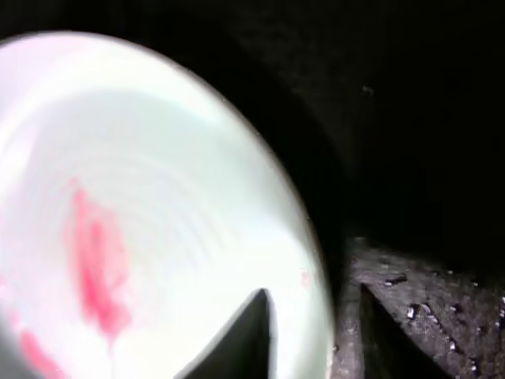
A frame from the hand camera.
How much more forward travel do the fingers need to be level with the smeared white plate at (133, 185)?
Approximately 0.048m.

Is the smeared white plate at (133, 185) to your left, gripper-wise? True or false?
True.

